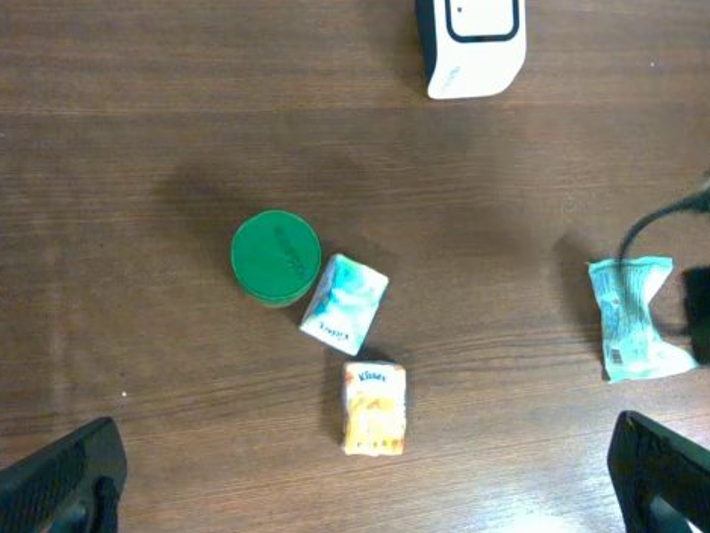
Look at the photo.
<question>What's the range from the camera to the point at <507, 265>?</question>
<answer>Roughly 19.1 inches.</answer>
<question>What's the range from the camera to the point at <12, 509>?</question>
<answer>Roughly 2.7 inches.</answer>
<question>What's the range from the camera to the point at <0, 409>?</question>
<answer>Roughly 15.4 inches.</answer>
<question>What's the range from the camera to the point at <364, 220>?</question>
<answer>Roughly 18.4 inches.</answer>
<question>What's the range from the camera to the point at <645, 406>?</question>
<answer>Roughly 19.1 inches.</answer>
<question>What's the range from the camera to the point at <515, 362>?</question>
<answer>Roughly 18.5 inches.</answer>
